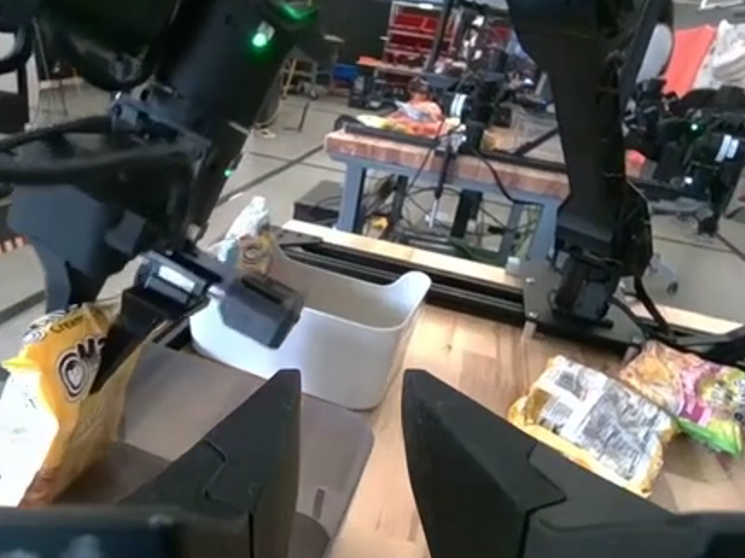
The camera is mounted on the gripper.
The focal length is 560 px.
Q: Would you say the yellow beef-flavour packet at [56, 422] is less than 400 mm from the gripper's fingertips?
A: yes
